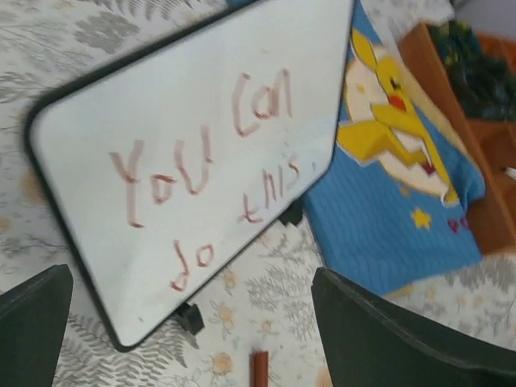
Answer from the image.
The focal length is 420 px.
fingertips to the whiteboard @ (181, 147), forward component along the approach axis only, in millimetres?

Roughly 126 millimetres.

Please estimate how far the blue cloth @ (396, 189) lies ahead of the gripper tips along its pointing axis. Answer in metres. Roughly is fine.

0.28 metres along the approach axis.

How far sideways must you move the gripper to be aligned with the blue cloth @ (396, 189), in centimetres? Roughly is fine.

Around 24 centimetres right.

